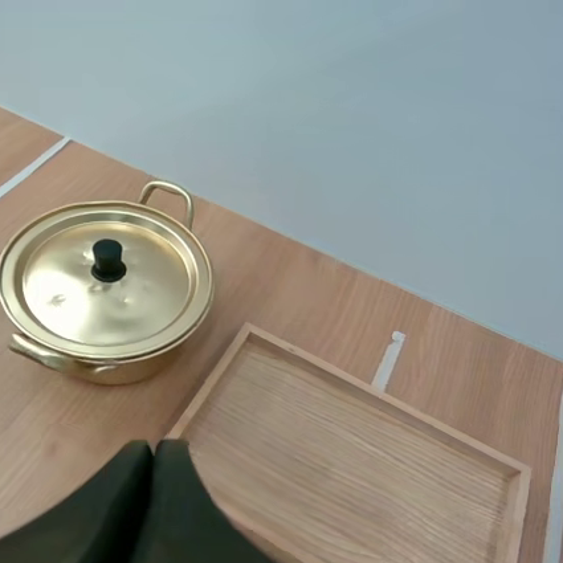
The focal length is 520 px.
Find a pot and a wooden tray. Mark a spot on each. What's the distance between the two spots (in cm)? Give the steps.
Pot: pixel (106, 285), depth ≈ 40.2 cm
Wooden tray: pixel (357, 449), depth ≈ 41.6 cm
Difference in the image plane ≈ 24.0 cm
Depth difference = 41.6 − 40.2 = 1.4 cm
Distance = √(difference in the image plane² + depth difference²) = √(24.0² + 1.4²) = 24.0 cm
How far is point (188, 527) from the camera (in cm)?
7.4
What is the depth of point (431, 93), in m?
0.391
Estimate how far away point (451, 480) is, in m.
0.409
